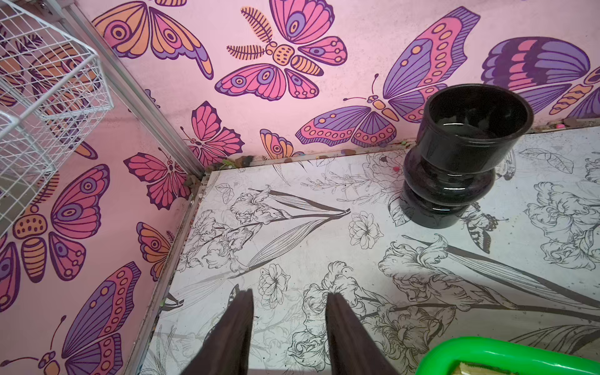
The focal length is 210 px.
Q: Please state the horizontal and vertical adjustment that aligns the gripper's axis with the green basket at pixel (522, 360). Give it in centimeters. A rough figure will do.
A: The alignment correction needed for the green basket at pixel (522, 360) in the gripper's own frame is 19 centimeters to the right and 11 centimeters down.
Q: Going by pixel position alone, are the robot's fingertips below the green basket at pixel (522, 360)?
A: No.
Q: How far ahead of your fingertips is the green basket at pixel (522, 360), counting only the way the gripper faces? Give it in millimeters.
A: The green basket at pixel (522, 360) is 30 millimeters ahead.
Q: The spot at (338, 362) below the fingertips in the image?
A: Yes.
